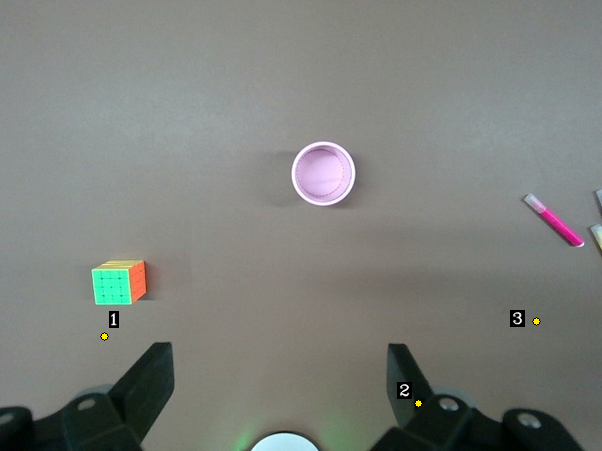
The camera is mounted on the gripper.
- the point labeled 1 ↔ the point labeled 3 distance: 78.6 centimetres
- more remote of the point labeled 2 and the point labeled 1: the point labeled 1
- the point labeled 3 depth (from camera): 65.9 centimetres
